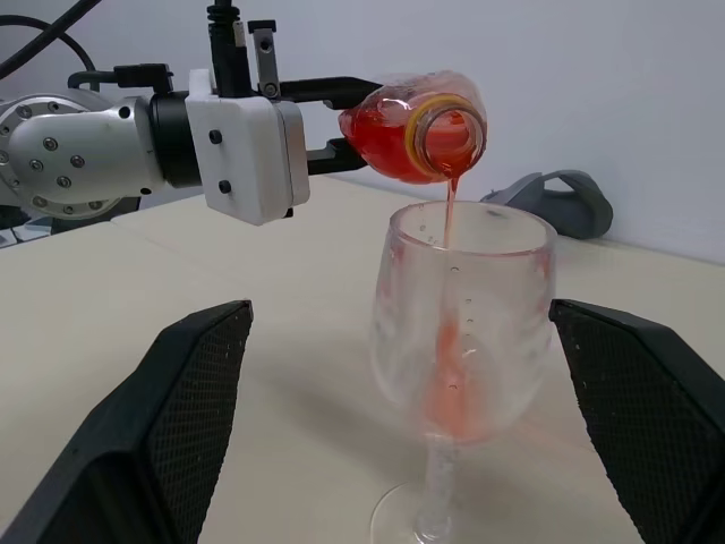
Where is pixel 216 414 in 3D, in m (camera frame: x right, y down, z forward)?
(-0.025, 0.025, 0.079)

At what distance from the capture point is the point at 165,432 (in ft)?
0.202

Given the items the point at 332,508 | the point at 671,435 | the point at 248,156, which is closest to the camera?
the point at 671,435

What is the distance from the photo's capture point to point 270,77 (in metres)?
0.208

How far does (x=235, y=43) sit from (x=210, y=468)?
7.01 inches

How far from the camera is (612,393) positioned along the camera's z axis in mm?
81

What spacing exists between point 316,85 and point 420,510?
239mm

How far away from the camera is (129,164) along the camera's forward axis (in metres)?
0.214

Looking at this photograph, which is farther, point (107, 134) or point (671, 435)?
point (107, 134)

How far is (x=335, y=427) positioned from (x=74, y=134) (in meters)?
0.232

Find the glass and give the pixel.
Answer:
[465, 341]

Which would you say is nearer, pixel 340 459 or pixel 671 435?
pixel 671 435

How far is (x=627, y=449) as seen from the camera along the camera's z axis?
7.7 cm

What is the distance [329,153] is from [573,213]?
44.4 cm

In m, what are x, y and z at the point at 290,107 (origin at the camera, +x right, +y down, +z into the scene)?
(-0.028, -0.070, 0.190)

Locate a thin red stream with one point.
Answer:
(450, 209)

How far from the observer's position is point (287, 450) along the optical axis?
0.296 meters

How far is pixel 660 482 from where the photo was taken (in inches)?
2.73

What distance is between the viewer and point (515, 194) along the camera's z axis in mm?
583
